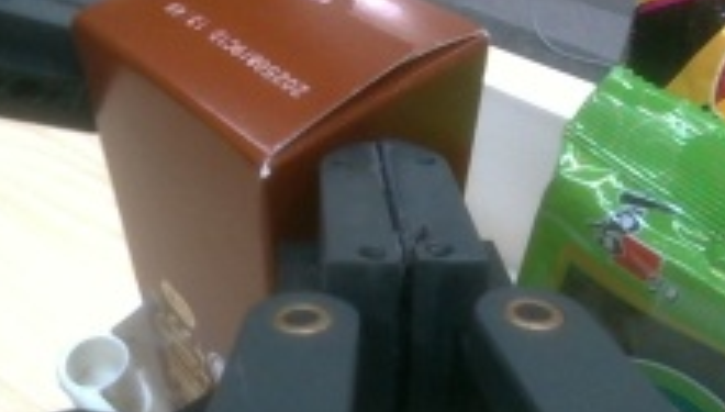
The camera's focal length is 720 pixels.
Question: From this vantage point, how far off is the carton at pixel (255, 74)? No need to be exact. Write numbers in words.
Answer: Nine centimetres.

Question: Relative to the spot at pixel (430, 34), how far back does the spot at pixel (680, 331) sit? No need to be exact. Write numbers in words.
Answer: Seven centimetres.

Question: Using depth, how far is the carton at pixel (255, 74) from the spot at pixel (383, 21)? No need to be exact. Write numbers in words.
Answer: Two centimetres.

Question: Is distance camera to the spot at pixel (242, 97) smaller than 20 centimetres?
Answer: Yes.

